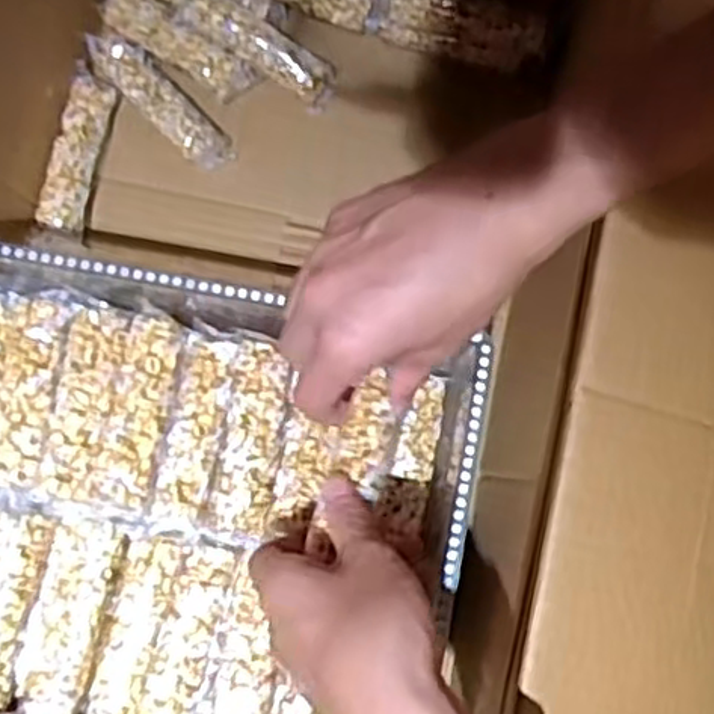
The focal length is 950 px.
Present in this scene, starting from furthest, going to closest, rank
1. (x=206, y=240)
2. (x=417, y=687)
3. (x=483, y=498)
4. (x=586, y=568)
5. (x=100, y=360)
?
(x=206, y=240) → (x=483, y=498) → (x=100, y=360) → (x=586, y=568) → (x=417, y=687)

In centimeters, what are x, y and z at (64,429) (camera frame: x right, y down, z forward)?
(-15.3, 3.8, 51.7)

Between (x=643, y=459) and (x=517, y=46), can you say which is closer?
(x=643, y=459)

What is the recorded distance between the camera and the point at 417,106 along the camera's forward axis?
2.097ft

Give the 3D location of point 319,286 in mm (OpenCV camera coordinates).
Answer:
(-15, -30, 396)

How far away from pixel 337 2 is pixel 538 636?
1.448ft

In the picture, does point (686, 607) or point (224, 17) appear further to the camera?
point (224, 17)

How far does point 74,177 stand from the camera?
633 millimetres

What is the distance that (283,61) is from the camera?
62.7cm

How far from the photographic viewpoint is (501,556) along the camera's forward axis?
1.689 ft

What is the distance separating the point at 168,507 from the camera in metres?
0.506

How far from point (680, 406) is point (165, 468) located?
0.868ft

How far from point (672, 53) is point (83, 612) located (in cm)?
40.8

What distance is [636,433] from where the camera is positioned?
397mm

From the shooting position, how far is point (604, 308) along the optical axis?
0.391 m

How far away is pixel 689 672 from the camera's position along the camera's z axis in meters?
0.412

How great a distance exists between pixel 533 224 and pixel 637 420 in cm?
10.1

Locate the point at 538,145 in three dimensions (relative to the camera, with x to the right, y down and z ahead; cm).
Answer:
(6.9, -8.1, 35.6)

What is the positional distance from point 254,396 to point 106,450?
0.082m

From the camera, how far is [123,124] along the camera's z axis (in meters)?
0.655

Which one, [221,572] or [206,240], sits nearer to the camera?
[221,572]

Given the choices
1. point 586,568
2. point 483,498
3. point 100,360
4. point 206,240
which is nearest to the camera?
point 586,568

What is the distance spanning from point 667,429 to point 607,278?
7.2cm
